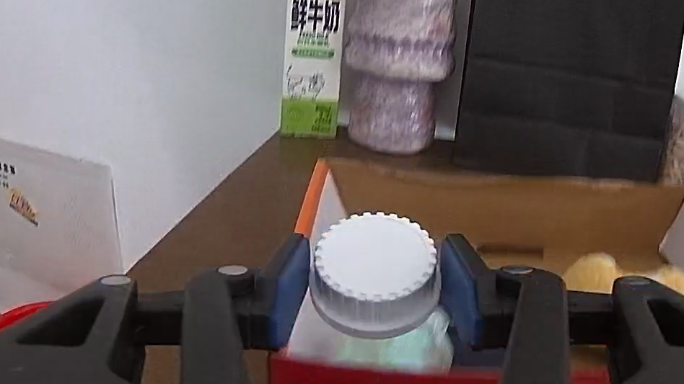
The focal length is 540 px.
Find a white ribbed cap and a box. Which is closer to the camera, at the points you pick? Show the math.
White ribbed cap: pixel (375, 284), depth ≈ 13.6 cm
Box: pixel (315, 8), depth ≈ 63.8 cm
Comparison: 13.6 < 63.8
Closer: white ribbed cap
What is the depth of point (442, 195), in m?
0.427
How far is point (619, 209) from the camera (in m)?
0.426
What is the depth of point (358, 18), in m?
0.625
